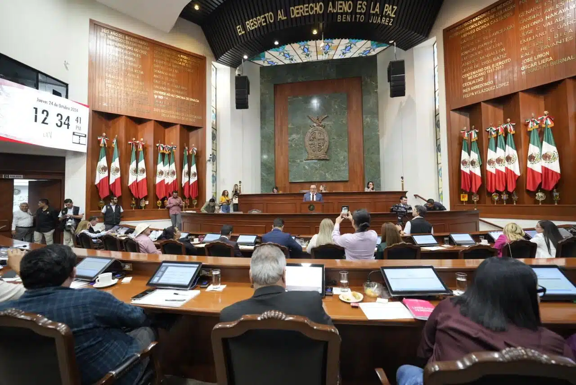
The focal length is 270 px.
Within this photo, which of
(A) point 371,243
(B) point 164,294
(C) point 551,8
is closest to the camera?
(B) point 164,294

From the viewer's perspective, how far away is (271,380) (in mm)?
969

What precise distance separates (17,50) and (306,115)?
8502mm

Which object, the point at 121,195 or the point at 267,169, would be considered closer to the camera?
the point at 121,195

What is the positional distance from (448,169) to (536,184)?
6.83 ft

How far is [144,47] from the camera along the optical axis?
7758mm

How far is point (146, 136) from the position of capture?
8023 millimetres

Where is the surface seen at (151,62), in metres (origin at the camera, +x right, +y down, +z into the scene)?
(-4.05, -3.85, 7.86)

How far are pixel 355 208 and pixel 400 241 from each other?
3.97 meters

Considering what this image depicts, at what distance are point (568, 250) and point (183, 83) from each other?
951 centimetres

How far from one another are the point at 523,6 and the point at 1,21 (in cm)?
1098

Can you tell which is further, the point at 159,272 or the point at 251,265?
the point at 159,272

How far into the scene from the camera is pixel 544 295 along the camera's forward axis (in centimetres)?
158

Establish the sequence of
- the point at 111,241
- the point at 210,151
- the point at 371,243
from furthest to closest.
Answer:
the point at 210,151 > the point at 111,241 > the point at 371,243

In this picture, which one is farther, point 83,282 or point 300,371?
point 83,282

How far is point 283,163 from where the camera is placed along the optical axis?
11172mm

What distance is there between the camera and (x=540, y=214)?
19.6 feet

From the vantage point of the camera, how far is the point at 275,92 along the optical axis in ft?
37.6

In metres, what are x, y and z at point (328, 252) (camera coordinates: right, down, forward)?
(0.49, 0.72, 3.20)

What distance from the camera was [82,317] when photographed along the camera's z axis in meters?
1.20

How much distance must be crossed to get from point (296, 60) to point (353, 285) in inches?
438

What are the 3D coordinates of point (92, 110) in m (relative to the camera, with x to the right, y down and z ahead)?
(-5.09, -2.13, 6.89)

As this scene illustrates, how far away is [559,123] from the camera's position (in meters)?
5.89
